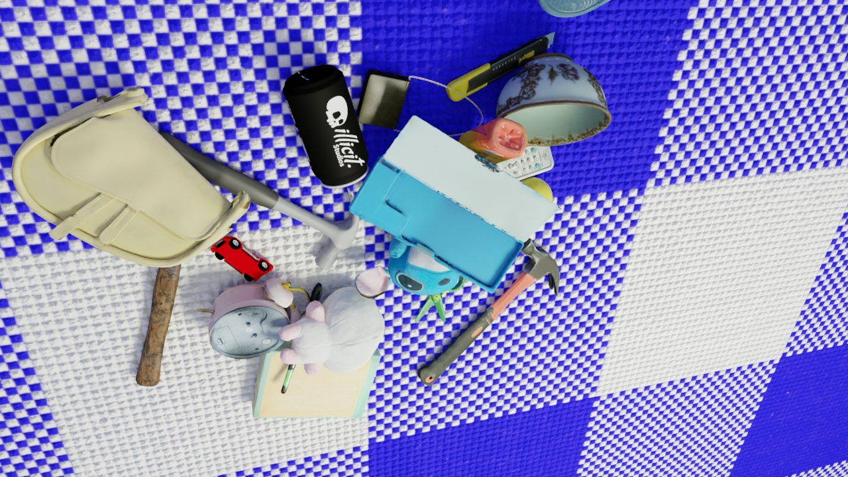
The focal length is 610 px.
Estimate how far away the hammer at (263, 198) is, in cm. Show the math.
Edges: (160, 132), (332, 265)
Physical span across the view ≈ 30.3 cm
Span in pixels = √((332 - 160)² + (265 - 132)²) = 217 px
Distance from the camera = focal length · physical span / span in pixels = 610 · 30.3 / 217 = 85.2 cm
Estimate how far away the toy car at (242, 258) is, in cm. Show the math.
Edges: (218, 241), (264, 275)
Physical span across the view ≈ 8.3 cm
Span in pixels = √((264 - 218)² + (275 - 241)²) = 57 px
Distance from the camera = focal length · physical span / span in pixels = 610 · 8.3 / 57 = 88.8 cm
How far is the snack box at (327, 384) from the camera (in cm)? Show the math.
Edges: (256, 382), (373, 382)
Physical span across the view ≈ 19.9 cm
Span in pixels = 373 - 256 = 117 px
Distance from the camera = focal length · physical span / span in pixels = 610 · 19.9 / 117 = 103.8 cm
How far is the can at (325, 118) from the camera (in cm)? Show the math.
Edges: (307, 67), (349, 185)
Physical span across the view ≈ 16.5 cm
Span in pixels = √((349 - 307)² + (185 - 67)²) = 125 px
Distance from the camera = focal length · physical span / span in pixels = 610 · 16.5 / 125 = 80.5 cm
